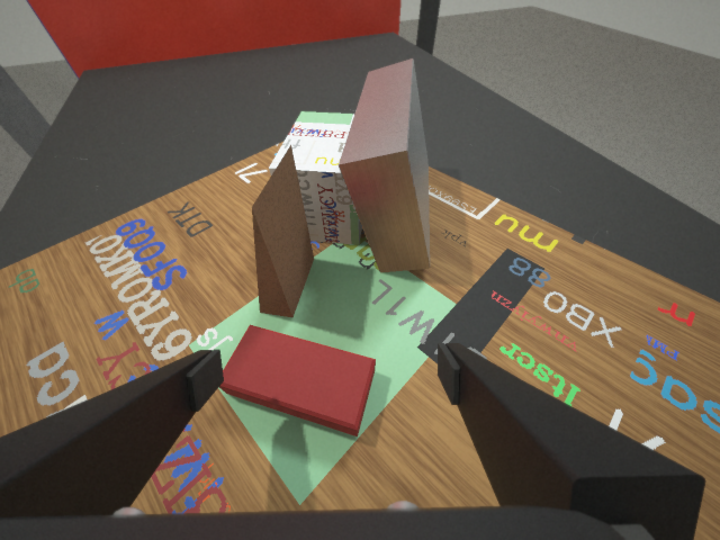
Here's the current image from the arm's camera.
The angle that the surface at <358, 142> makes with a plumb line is 74°.
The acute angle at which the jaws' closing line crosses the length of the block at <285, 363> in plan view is 17°.
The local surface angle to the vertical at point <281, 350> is 90°.
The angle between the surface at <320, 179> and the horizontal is 90°.
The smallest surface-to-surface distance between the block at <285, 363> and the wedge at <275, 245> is 0.016 m.
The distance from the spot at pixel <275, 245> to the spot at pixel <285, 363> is 0.054 m.
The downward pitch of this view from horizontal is 51°.
